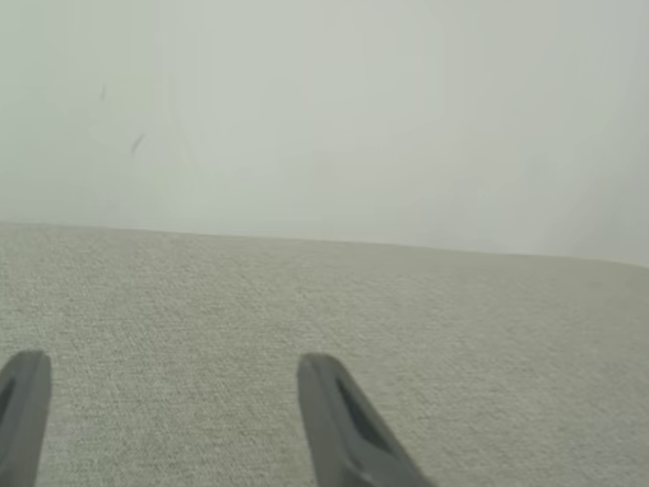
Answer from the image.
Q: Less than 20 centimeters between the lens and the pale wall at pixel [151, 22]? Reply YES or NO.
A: NO
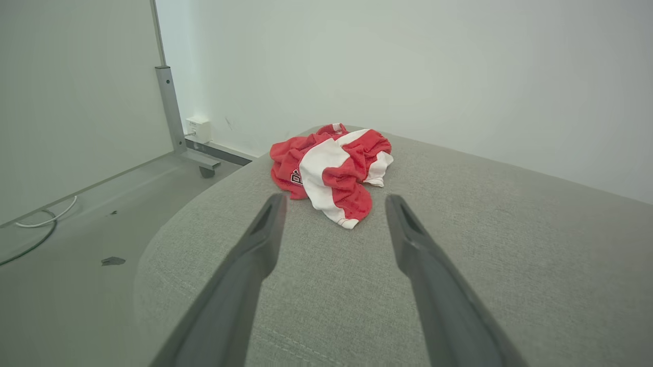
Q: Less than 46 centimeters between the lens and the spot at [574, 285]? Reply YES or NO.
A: YES
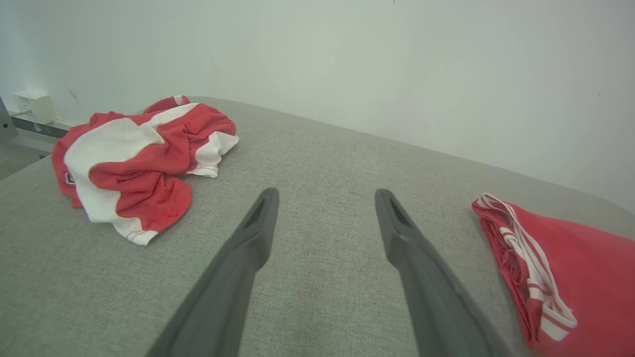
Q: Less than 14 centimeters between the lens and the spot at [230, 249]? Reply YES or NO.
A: YES
